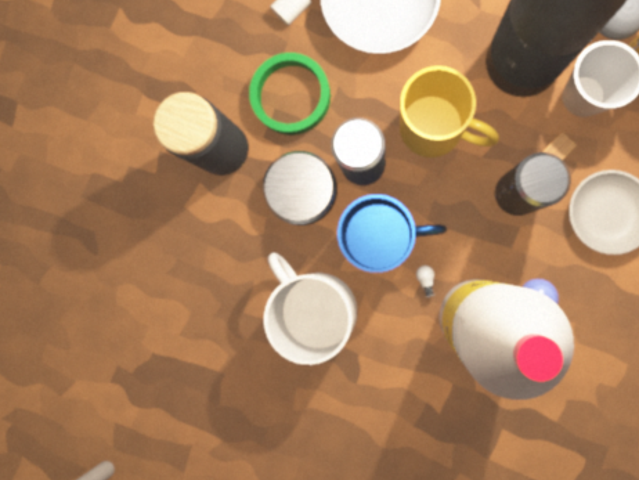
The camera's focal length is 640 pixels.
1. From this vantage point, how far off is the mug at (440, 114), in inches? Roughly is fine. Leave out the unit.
29
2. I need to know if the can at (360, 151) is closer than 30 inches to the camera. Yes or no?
yes
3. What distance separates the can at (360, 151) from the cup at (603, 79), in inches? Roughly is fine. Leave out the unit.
12
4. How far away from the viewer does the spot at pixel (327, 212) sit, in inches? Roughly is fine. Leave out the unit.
29
